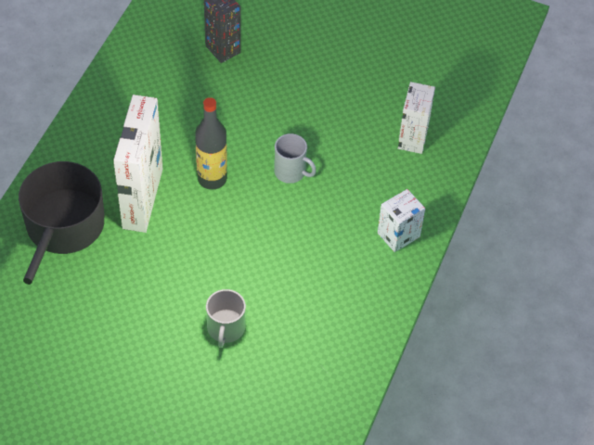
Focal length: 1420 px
dist the pot @ x=60, y=209 to the mug @ x=291, y=158? Use centimeters. Roughly is fine.
59cm
More than 500cm between the camera and the bottle @ x=211, y=148? (Y/N)
N
Which is farther from the spot the photo was taken from, the spot at x=490, y=297 or the box @ x=401, y=220?
the spot at x=490, y=297
The spot at x=471, y=305 or the pot @ x=60, y=209: which one is farther away from the camera?
the spot at x=471, y=305
What distance separates the mug @ x=291, y=158 from the camera? Use centimeters. Roughly is fine.
352cm
